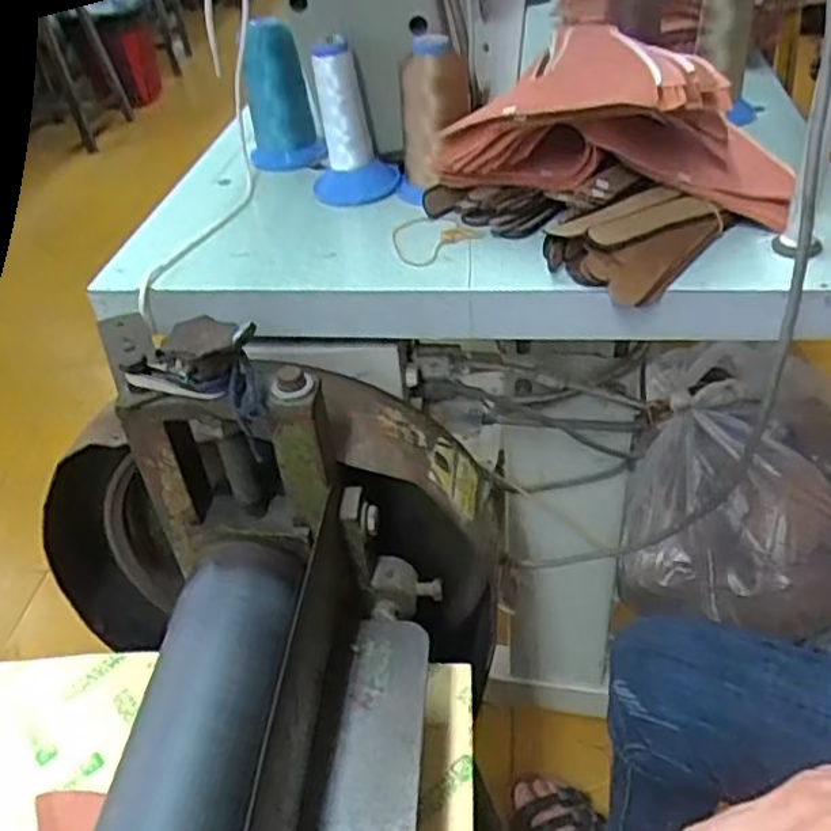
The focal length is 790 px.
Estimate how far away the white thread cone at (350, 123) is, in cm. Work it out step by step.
Endpoints: (313, 45), (375, 202)
Real size ≈ 13.4 cm
Size in the image = √((375 - 313)² + (202 - 45)²) = 169 px
Depth = focal length × real size / size in the image = 790 × 13.4 / 169 = 62.6 cm
